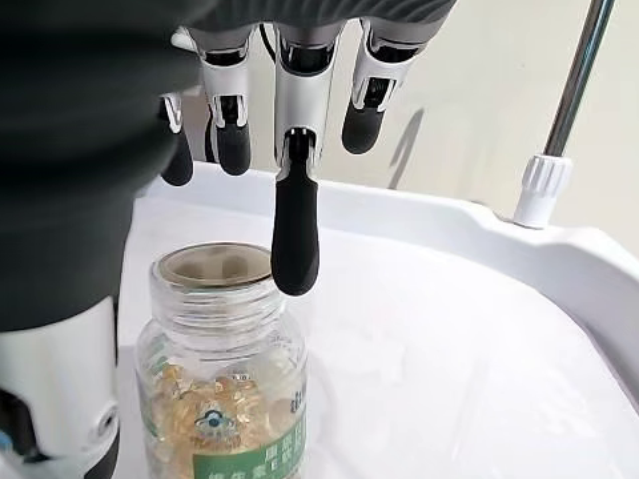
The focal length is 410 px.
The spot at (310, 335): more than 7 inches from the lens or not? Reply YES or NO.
YES.
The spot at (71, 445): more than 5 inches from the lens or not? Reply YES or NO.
NO.
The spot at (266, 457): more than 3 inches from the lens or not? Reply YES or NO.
YES.
